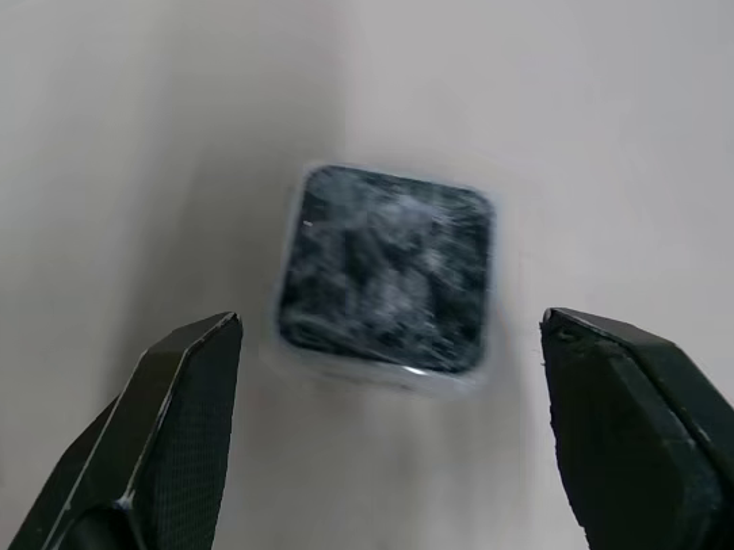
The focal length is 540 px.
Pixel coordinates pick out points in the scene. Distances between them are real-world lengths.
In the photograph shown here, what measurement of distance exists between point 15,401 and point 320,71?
115 millimetres

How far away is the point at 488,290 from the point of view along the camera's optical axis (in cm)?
10.9

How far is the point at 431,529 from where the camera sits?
4.22 inches

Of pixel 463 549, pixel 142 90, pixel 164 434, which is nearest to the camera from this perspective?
pixel 164 434

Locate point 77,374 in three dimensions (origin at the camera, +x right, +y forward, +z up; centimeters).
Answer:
(-6.4, 11.4, -2.2)

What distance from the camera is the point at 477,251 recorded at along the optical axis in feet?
0.36

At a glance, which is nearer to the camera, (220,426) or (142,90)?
(220,426)

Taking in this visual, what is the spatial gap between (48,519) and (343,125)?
11.8cm

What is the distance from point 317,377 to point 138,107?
0.300 feet

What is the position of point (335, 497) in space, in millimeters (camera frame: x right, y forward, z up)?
(-6, 105, -44)

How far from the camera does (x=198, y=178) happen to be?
137 mm

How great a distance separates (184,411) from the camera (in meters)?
0.07

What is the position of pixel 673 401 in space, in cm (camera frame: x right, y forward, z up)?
(3.7, 6.6, -1.5)

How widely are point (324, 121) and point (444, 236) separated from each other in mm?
58

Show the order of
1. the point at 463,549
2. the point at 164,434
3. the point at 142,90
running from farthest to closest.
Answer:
the point at 142,90 → the point at 463,549 → the point at 164,434

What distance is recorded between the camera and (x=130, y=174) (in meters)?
0.14

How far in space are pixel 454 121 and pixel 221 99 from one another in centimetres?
6.5

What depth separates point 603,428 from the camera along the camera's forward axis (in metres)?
0.07

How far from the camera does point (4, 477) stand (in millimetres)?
104

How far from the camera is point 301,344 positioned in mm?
101

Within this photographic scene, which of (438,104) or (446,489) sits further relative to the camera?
(438,104)

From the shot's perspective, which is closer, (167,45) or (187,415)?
(187,415)
